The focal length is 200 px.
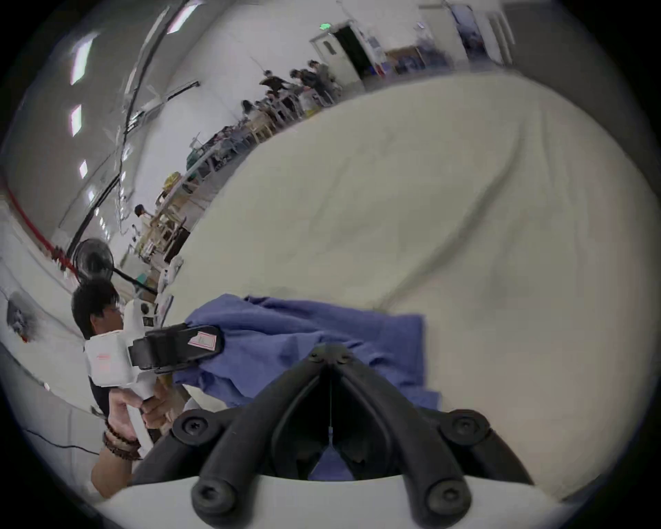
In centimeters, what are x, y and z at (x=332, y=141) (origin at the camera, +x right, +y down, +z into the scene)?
(0.8, -41.7, 57.8)

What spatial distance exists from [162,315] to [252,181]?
2.188 feet

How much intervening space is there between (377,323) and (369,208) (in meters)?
0.197

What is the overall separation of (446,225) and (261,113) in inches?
220.46

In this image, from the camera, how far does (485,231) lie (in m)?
0.197

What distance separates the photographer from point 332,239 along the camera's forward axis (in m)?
0.323

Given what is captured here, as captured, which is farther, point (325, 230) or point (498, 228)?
point (325, 230)

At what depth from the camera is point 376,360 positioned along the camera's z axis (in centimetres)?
17.3

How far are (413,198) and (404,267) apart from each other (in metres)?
0.127

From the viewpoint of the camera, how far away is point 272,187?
1.934 feet

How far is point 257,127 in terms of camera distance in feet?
13.457

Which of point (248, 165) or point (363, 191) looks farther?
point (248, 165)

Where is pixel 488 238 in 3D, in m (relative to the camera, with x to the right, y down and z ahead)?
(0.197, -0.033, 0.191)

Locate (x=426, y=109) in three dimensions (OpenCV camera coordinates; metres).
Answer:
(0.303, -0.494, 0.442)

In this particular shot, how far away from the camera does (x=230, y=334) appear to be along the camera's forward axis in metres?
0.204

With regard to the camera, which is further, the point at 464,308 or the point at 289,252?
the point at 289,252

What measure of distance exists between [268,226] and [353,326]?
0.345 metres

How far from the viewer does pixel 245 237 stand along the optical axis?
19.29 inches

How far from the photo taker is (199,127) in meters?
6.264

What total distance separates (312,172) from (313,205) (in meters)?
0.163

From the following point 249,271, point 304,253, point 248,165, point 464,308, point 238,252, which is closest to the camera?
point 464,308

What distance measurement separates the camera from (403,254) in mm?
242

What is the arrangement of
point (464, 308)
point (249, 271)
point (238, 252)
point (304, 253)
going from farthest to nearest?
point (238, 252) > point (249, 271) > point (304, 253) > point (464, 308)
